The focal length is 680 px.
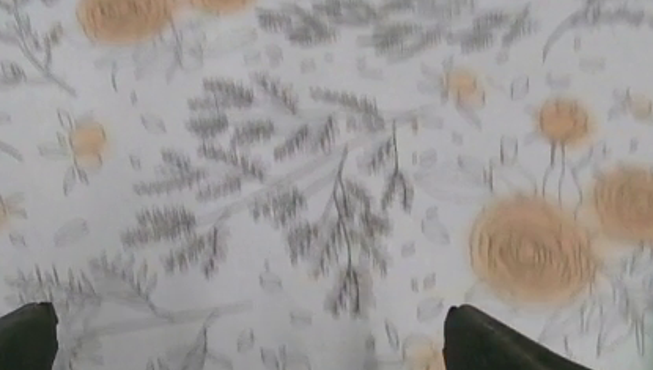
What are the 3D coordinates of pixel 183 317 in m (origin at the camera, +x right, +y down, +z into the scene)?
(-0.045, 0.041, 0.205)

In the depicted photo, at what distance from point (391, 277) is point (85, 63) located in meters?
0.144

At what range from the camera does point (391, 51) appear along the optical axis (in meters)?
0.268

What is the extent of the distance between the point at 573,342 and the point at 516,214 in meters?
0.045

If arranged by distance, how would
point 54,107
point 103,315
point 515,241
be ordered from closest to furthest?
1. point 103,315
2. point 515,241
3. point 54,107

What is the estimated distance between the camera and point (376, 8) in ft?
0.919

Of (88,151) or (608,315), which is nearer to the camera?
(608,315)

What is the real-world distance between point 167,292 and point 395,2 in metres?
0.151

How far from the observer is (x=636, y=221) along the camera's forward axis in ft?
0.759

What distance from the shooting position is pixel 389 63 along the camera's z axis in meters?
0.264

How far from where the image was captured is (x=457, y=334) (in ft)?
0.488

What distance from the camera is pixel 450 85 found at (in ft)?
0.852

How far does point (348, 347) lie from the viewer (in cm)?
20.3

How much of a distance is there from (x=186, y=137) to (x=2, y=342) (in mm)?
136

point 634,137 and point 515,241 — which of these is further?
point 634,137

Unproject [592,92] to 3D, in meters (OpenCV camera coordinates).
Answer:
(0.096, -0.033, 0.260)

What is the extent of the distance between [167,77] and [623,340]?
0.180 metres

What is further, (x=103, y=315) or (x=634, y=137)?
(x=634, y=137)

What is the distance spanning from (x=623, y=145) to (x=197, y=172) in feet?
0.489

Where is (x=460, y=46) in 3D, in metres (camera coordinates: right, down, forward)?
(0.050, -0.053, 0.270)

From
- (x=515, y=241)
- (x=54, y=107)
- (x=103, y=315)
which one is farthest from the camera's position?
(x=54, y=107)

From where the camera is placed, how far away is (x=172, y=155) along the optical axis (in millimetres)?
238

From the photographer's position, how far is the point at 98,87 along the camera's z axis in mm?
253
